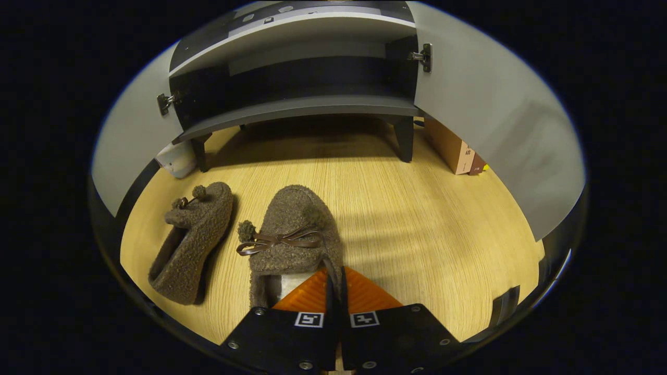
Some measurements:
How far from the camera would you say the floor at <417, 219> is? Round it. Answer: Along the camera's viewing axis, the floor at <417, 219> is 9 inches out.
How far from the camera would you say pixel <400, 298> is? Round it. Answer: Along the camera's viewing axis, pixel <400, 298> is 6 inches out.
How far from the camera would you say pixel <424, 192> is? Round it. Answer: Along the camera's viewing axis, pixel <424, 192> is 10 inches out.
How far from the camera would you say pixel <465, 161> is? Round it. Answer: Along the camera's viewing axis, pixel <465, 161> is 11 inches out.
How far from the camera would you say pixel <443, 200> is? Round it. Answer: Along the camera's viewing axis, pixel <443, 200> is 10 inches out.
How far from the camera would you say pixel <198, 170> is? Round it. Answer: Along the camera's viewing axis, pixel <198, 170> is 13 inches out.
